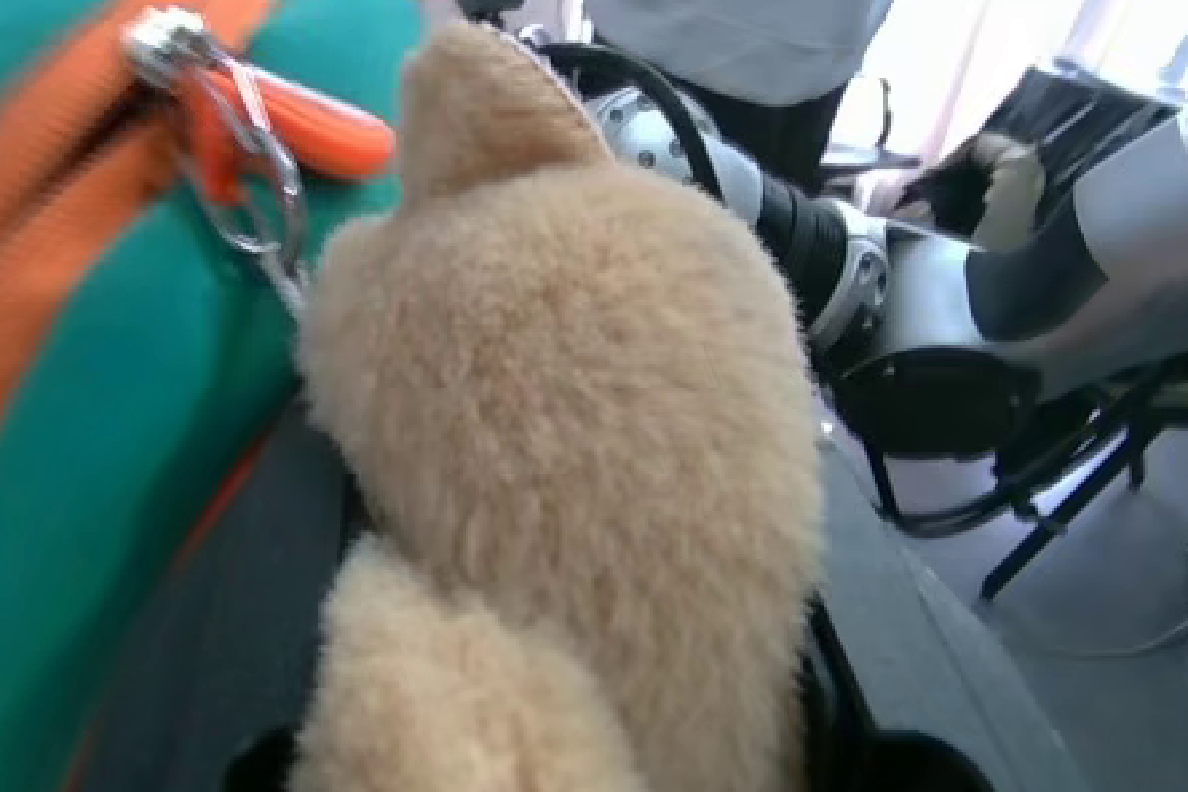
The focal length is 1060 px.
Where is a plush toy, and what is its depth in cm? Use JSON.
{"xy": [552, 504], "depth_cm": 6.2}
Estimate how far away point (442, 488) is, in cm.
6.4
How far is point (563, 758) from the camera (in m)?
0.06
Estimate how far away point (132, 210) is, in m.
0.09
